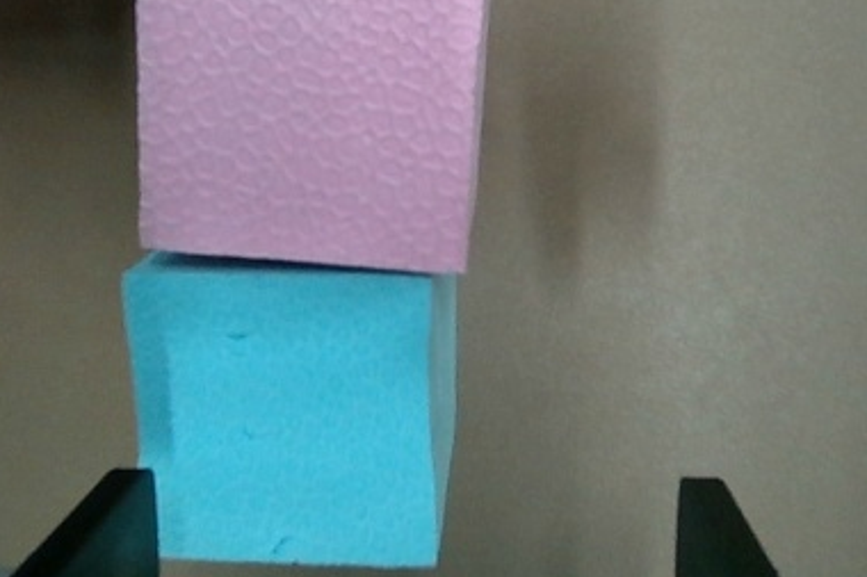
> Do you know how far the fingertips are from the light blue block located at (297, 384) (cm)?
3.4
> Tell me how far into the scene the pink foam cube located at (309, 51) sits, measured from the camera. Answer in cm.
14.9
> in the cam frame, jaws up or down toward the pink foam cube located at (309, 51)
up
> Is the pink foam cube located at (309, 51) on the left or right of the gripper as seen in the photo?
left
